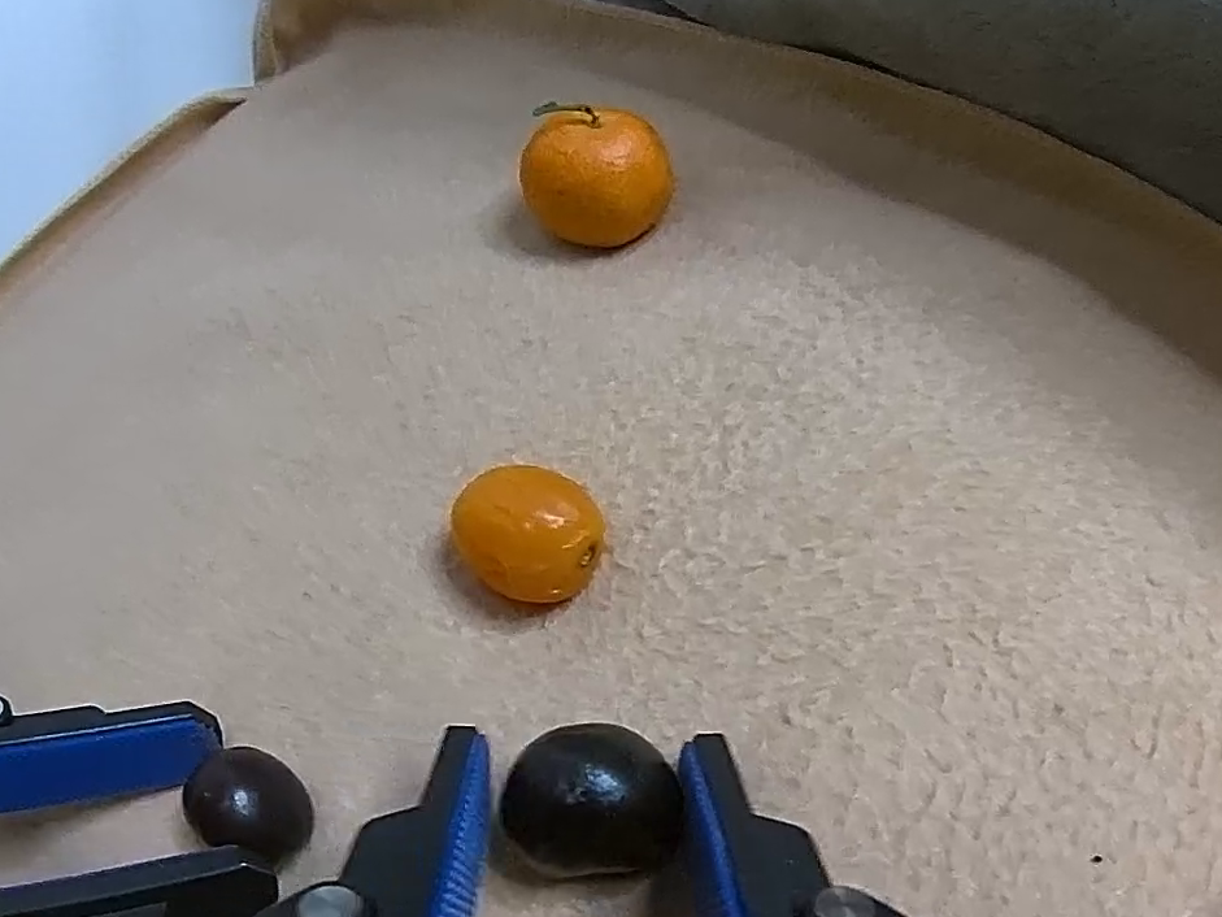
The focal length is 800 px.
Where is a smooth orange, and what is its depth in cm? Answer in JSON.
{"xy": [529, 526], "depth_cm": 13.6}
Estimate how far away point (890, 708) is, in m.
0.122
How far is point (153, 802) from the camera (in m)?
0.142
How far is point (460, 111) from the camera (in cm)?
23.0
